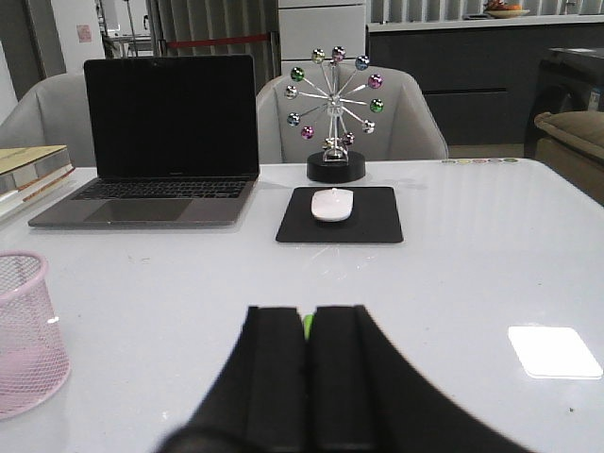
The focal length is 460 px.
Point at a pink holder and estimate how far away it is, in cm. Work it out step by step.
Position in the image: (34, 360)
Edges: (34, 253), (34, 406)
Size in pixels = 406 - 253 = 153 px
Real size ~ 11.7 cm
Depth = focal length * real size / size in pixels = 460 * 11.7 / 153 = 35.2 cm
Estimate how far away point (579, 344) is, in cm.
39.8
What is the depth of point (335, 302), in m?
0.47
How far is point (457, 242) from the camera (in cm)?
57.8
